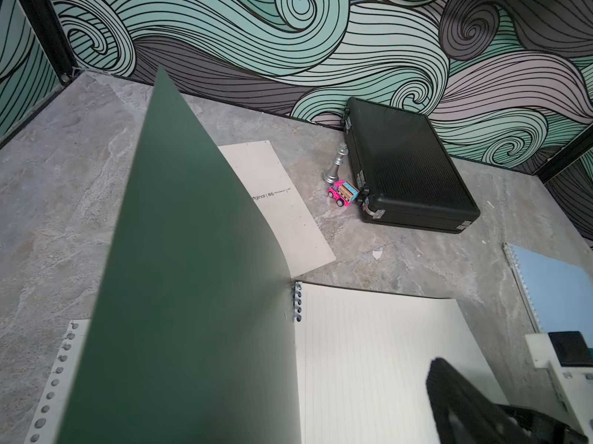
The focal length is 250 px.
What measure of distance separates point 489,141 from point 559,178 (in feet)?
0.816

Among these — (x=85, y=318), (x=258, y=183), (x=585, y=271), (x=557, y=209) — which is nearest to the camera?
(x=85, y=318)

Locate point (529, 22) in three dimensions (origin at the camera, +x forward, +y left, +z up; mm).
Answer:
(458, -449, 360)

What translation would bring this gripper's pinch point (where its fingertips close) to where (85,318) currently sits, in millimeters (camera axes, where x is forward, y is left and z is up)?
(182, 228, -43)

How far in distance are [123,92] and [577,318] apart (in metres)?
0.917

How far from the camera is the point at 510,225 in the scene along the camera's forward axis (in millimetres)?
517

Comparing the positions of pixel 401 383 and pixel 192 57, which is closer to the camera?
pixel 401 383

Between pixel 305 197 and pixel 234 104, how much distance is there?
0.303 m

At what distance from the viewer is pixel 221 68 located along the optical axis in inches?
21.08

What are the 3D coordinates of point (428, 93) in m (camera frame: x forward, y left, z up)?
(0.559, -0.304, 0.277)

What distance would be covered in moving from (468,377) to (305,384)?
0.222 meters

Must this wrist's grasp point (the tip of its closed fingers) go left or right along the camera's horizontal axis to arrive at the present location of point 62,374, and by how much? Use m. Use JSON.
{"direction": "left", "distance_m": 0.225}

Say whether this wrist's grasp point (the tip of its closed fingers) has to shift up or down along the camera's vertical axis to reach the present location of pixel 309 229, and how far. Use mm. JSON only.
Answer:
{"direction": "up", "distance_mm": 40}

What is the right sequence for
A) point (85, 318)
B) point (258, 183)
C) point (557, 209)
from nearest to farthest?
1. point (85, 318)
2. point (258, 183)
3. point (557, 209)

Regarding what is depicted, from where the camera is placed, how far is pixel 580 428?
19.2 cm

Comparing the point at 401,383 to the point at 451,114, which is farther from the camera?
the point at 451,114

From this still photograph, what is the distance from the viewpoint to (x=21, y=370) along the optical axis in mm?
243

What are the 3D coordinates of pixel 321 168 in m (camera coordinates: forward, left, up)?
(0.492, -0.050, 0.098)

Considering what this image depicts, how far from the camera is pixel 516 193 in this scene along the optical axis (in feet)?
1.963

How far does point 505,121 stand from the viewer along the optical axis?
60.5 centimetres

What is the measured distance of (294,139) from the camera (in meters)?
0.525

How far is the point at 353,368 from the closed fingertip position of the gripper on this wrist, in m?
0.238

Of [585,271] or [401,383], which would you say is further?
[585,271]

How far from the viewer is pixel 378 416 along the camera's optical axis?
0.883 ft

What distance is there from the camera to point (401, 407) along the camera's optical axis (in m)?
0.278

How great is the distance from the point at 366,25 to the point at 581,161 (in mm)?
684

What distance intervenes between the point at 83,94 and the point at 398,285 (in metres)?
0.622
